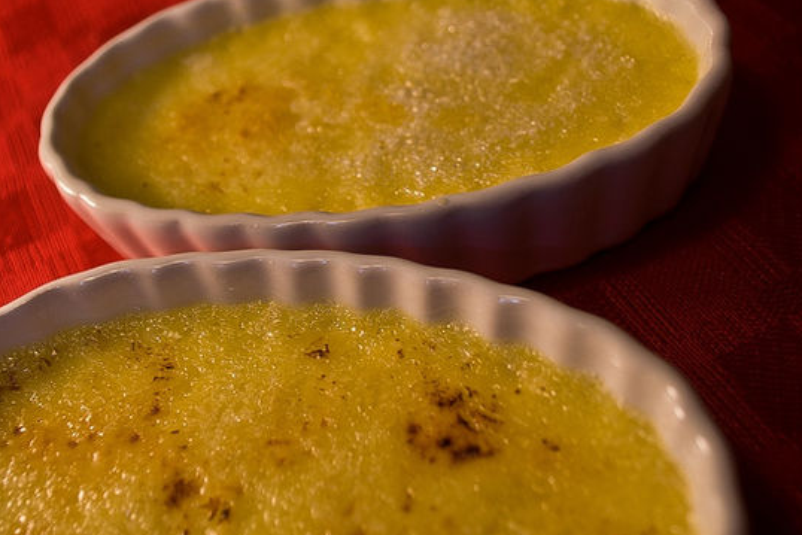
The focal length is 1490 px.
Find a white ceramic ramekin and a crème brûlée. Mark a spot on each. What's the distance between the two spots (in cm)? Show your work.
White ceramic ramekin: at (459, 218), depth ≈ 25.2 cm
Crème brûlée: at (300, 520), depth ≈ 22.4 cm
Offset across the image ≈ 5.2 cm
Depth offset = 25.2 − 22.4 = 2.8 cm
Total distance = √(offset across the image² + depth offset²) = √(5.2² + 2.8²) = 5.9 cm
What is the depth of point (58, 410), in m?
0.250
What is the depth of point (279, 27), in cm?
32.5
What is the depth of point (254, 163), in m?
0.290
